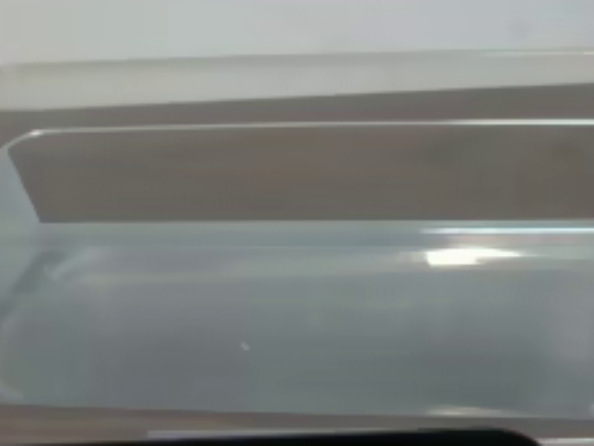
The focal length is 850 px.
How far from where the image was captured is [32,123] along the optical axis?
16.73 inches

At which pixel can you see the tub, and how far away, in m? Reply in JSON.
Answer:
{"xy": [289, 247], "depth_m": 0.276}

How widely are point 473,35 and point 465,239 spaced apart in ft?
1.185

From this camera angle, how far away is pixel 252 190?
429 mm

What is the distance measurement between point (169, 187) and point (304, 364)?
150 millimetres

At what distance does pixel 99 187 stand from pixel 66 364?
0.119 metres

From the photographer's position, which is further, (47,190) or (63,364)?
(47,190)

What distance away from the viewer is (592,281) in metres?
0.265

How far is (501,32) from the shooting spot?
1.905ft

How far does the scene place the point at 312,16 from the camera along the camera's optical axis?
1.966 ft

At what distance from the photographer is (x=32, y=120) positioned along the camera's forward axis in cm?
42.5

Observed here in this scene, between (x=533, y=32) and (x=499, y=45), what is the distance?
0.083 ft

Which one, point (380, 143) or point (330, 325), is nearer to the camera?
point (330, 325)

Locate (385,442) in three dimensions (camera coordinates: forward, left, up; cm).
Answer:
(27.0, -2.9, -7.0)

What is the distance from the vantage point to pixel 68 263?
0.311 m

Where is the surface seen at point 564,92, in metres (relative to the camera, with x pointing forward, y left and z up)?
(0.355, -0.117, 0.057)

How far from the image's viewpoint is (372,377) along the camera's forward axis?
32.0 cm

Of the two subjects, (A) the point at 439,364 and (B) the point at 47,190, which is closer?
(A) the point at 439,364
